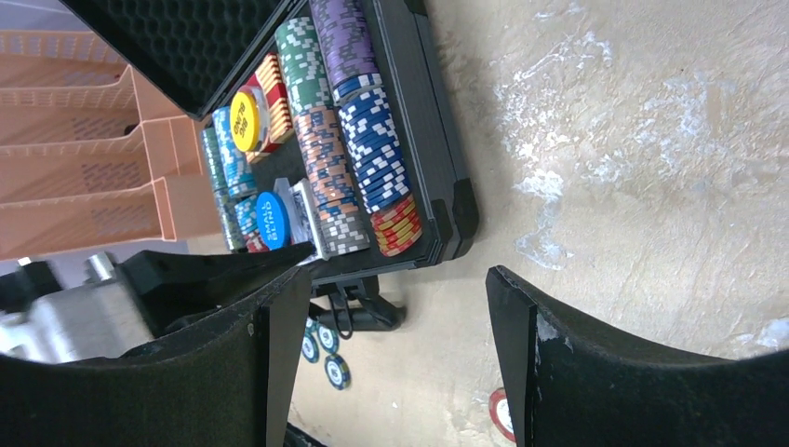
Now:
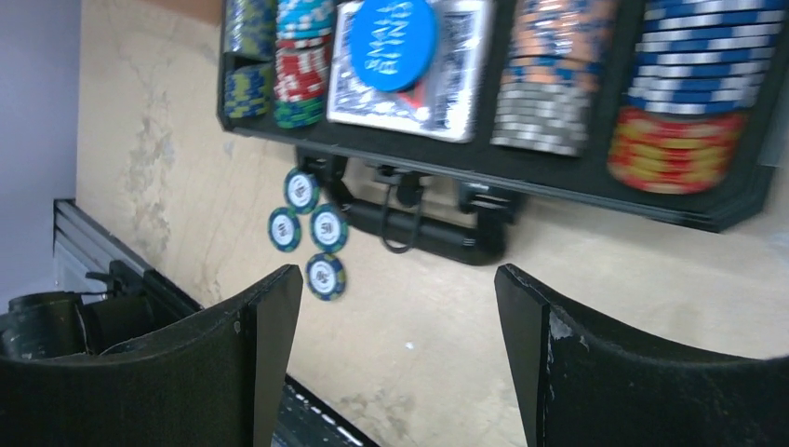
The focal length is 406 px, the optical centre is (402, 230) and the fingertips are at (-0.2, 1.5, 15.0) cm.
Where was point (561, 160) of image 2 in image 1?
[364, 252]
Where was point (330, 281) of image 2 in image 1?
[339, 374]
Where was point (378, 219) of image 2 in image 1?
[332, 319]
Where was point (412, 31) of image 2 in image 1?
[274, 214]
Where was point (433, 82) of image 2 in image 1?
[298, 233]
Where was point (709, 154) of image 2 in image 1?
[401, 224]
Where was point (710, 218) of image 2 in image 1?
[427, 258]
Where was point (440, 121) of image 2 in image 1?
[312, 252]
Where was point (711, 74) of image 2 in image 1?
[378, 185]
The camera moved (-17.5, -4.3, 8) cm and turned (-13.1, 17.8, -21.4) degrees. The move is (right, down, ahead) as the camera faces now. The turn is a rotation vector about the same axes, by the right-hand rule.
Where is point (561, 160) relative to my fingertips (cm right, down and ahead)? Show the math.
Match in image 1: (364, 252)
Lens distortion: small
With the camera's turn undone = (364, 252) rotated by (13.1, -17.8, 21.4) degrees = (241, 115)
Shift in x = 241 - 561 = -320 px
Pixels from centre = 241 - 402 = -161 px
Depth = (focal length * move right - pixels from centre * move ahead) / shift = (406 * (-17.5) - (-161) * 8) / (-320) = (-7105 - (-1288)) / (-320) = -5817 / (-320) = 18.2 cm
Right of the camera = (x - centre x) * depth / focal length = (561 - 402) * 18.2 / 406 = 7.1 cm
Down from the camera = (y - centre y) * depth / focal length = (160 - 230) * 18.2 / 406 = -3.1 cm
Offset = (right, down, depth) - fingertips = (7.1, -3.1, 18.2) - (-0.2, 1.5, 15.0) = (7.3, -4.6, 3.2) cm
Would the fingertips close on that exact spot? no
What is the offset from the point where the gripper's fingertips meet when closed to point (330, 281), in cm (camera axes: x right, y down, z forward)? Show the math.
Match in image 1: (339, 374)
Lens distortion: small
With the camera's turn undone = (339, 374) rotated by (13.1, -17.8, 21.4) degrees = (171, 229)
Shift in x = 171 - 330 = -159 px
Pixels from centre = 171 - 402 = -231 px
Depth = (focal length * move right - pixels from centre * move ahead) / shift = (406 * (-17.5) - (-231) * 8) / (-159) = (-7105 - (-1848)) / (-159) = -5257 / (-159) = 33.1 cm
Right of the camera = (x - centre x) * depth / focal length = (330 - 402) * 33.1 / 406 = -5.9 cm
Down from the camera = (y - centre y) * depth / focal length = (281 - 230) * 33.1 / 406 = 4.2 cm
Offset = (right, down, depth) - fingertips = (-5.9, 4.2, 33.1) - (-0.2, 1.5, 15.0) = (-5.7, 2.7, 18.1) cm
Would the fingertips close on that exact spot? no
